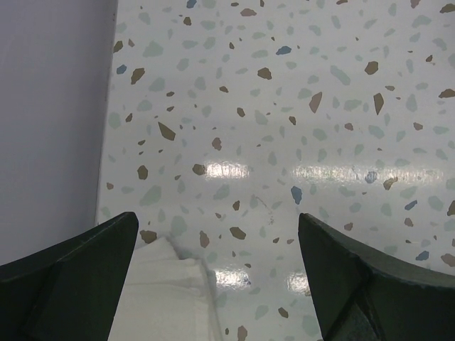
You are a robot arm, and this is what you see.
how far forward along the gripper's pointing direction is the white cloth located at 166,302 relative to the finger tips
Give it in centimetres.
1.8 cm
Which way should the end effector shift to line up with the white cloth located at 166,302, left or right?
left
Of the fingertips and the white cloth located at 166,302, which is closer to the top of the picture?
the fingertips
